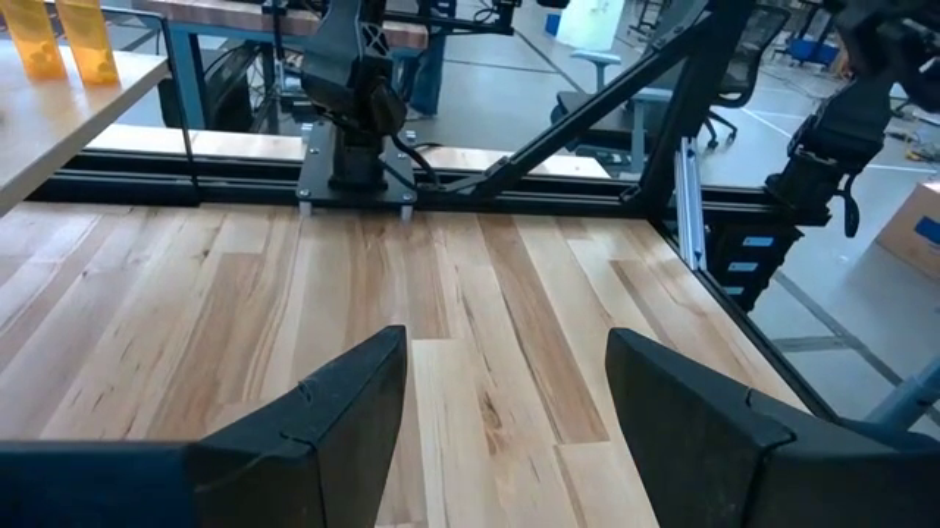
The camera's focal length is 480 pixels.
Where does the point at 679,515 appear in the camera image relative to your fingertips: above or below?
Below.
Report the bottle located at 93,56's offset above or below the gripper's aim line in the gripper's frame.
8.2 cm up.
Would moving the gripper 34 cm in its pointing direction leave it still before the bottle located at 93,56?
No.
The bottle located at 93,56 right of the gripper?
No.
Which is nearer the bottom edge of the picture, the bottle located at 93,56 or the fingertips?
The fingertips.
